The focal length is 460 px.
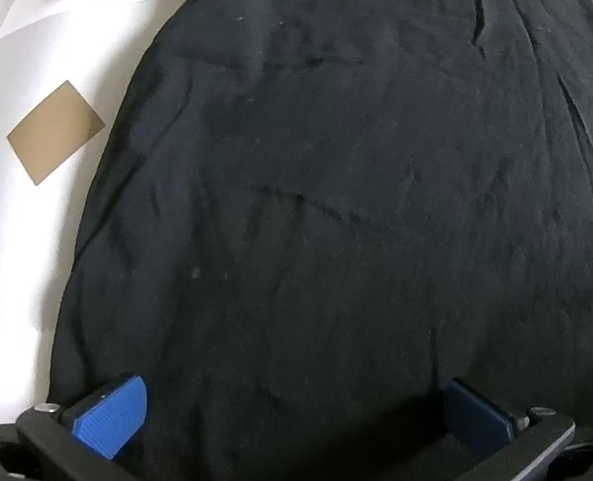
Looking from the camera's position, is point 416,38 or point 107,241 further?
point 416,38

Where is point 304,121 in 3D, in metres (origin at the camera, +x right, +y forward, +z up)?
(0.003, 0.184, 0.049)

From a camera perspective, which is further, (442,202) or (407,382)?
(442,202)

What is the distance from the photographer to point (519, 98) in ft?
0.64

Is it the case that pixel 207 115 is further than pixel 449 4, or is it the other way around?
pixel 449 4

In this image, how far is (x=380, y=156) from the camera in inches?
7.09

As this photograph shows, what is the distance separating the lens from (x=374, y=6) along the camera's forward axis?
21.6cm

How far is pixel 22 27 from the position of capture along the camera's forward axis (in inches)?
9.14

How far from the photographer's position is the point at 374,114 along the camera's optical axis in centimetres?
18.7

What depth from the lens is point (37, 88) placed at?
0.20 m

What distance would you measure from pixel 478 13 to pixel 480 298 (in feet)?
0.53

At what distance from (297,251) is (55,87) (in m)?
0.16

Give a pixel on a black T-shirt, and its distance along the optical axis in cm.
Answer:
(382, 168), 17.8 cm

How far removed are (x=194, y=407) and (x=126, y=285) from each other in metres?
0.05

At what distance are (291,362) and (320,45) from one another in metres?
0.14

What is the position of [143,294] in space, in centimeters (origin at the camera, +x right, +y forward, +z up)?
(-5.5, 15.7, -1.9)

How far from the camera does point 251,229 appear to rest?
167 millimetres

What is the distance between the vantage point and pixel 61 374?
0.15 meters
